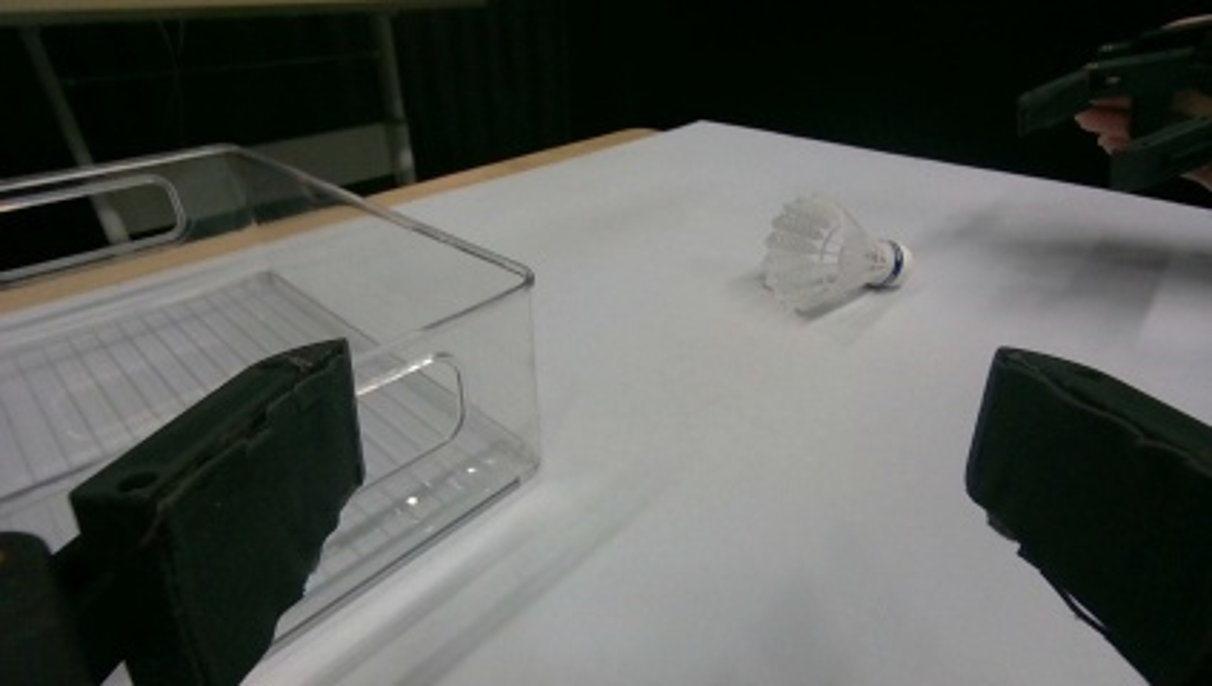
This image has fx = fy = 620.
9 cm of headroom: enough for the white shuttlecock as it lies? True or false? True
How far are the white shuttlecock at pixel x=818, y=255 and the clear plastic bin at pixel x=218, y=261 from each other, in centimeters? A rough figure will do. Approximately 36 cm.
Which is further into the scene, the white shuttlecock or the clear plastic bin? The clear plastic bin is farther.
